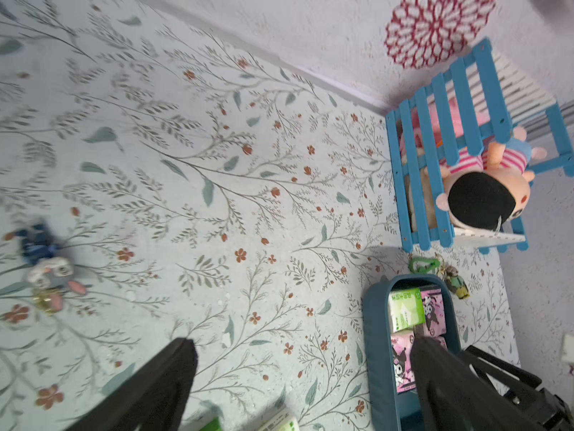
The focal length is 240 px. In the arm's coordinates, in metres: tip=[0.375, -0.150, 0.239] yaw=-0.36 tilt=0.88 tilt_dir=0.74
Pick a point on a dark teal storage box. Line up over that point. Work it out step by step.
Dark teal storage box: pixel (396, 415)
Where the gripper would land: (216, 309)
Error right in the picture ≈ 0.225 m
Error up in the picture ≈ -0.127 m
Picture right, in the arm's axes = (cos(yaw), sin(yaw)) = (cos(-0.36), sin(-0.36)) = (0.936, -0.352)
Picture up, in the arm's axes = (-sin(yaw), cos(yaw)) = (0.352, 0.936)
Move = error right × picture right + error up × picture up = 0.225 × (0.936, -0.352) + (-0.127) × (0.352, 0.936) = (0.166, -0.198) m
Goal = tip + move = (0.375, -0.150) + (0.166, -0.198) = (0.541, -0.348) m
Length of the move = √(0.166² + (-0.198)²) = 0.258 m
Lined up to begin with (within 0.02 m)? 0.258 ≥ 0.02, so no
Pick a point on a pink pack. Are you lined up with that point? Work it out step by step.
Pink pack: pixel (404, 337)
Where the gripper would land: (216, 309)
Error right in the picture ≈ 0.262 m
Error up in the picture ≈ -0.044 m
Picture right, in the arm's axes = (cos(yaw), sin(yaw)) = (cos(-0.36), sin(-0.36)) = (0.936, -0.352)
Picture up, in the arm's axes = (-sin(yaw), cos(yaw)) = (0.352, 0.936)
Move = error right × picture right + error up × picture up = 0.262 × (0.936, -0.352) + (-0.044) × (0.352, 0.936) = (0.230, -0.133) m
Goal = tip + move = (0.375, -0.150) + (0.230, -0.133) = (0.605, -0.283) m
Length of the move = √(0.230² + (-0.133)²) = 0.266 m
Lined up (within 0.02 m)? 0.266 ≥ 0.02, so no
